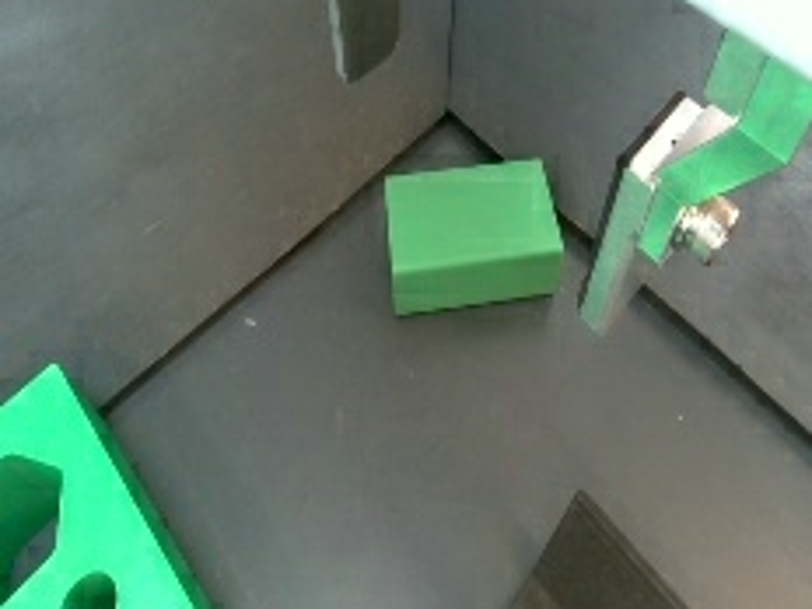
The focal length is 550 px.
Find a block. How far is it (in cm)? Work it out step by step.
Location: (470, 236)
Edges: (390, 246), (557, 226)
Apparent span = √((557 - 390)² + (246 - 226)²) = 168 px
True span ≈ 9.9 cm
Depth = focal length · true span / apparent span = 550 · 9.9 / 168 = 32.4 cm
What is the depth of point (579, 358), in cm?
32.5
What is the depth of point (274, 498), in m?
0.28
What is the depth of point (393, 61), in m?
0.39
